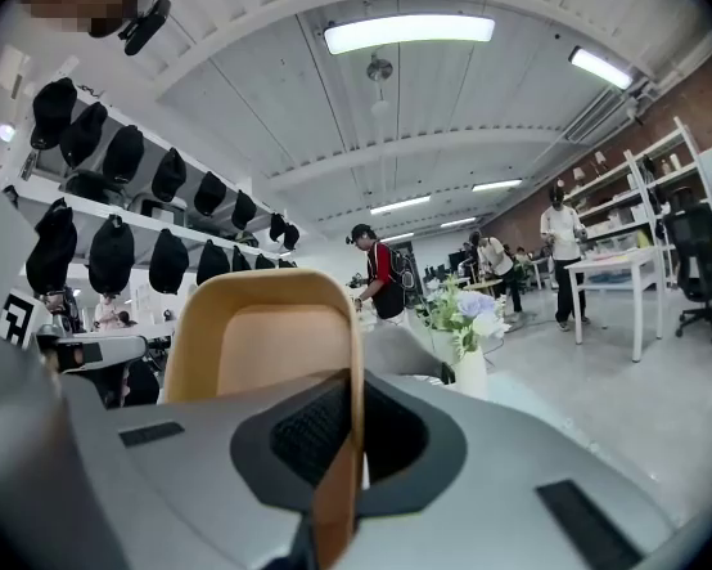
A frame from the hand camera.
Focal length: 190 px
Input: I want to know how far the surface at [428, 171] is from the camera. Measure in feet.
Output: About 10.0 ft
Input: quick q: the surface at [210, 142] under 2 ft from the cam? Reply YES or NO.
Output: NO
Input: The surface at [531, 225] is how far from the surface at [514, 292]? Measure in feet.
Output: About 7.6 ft
